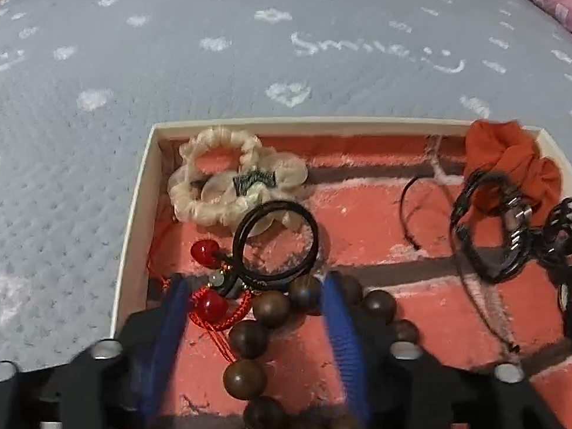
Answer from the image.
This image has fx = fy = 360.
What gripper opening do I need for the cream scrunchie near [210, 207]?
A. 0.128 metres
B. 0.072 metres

B

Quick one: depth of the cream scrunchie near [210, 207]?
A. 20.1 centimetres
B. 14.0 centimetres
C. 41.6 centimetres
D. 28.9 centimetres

A

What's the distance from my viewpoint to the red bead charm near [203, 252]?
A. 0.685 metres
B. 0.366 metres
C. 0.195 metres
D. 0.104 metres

C

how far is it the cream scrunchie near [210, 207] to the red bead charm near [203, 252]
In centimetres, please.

2.5 centimetres

